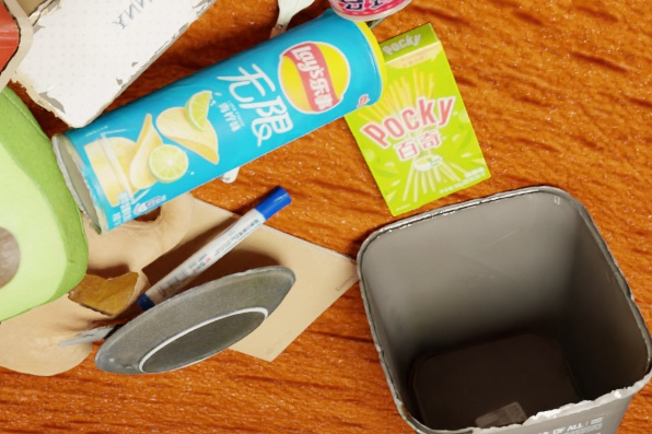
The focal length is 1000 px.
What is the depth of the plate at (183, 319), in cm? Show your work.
Opposite edges: (102, 370), (294, 275)
Physical span across the line of sight ≈ 17.4 cm
Span in pixels = √((294 − 102)² + (370 − 275)²) = 214 px
Distance from the camera = focal length × physical span / span in pixels = 1000 × 17.4 / 214 = 81.3 cm
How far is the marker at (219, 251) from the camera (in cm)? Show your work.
Opposite edges: (141, 308), (286, 192)
Physical span across the line of sight ≈ 14.7 cm
Span in pixels = √((286 − 141)² + (308 − 192)²) = 186 px
Distance from the camera = focal length × physical span / span in pixels = 1000 × 14.7 / 186 = 79.0 cm
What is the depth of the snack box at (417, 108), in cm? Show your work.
Opposite edges: (380, 41), (447, 195)
Physical span across the line of sight ≈ 12.8 cm
Span in pixels = √((447 − 380)² + (195 − 41)²) = 168 px
Distance from the camera = focal length × physical span / span in pixels = 1000 × 12.8 / 168 = 76.2 cm
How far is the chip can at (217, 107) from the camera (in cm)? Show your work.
Opposite edges: (70, 190), (378, 46)
Physical span across the line of sight ≈ 21.8 cm
Span in pixels = √((378 − 70)² + (190 − 46)²) = 340 px
Distance from the camera = focal length × physical span / span in pixels = 1000 × 21.8 / 340 = 64.1 cm
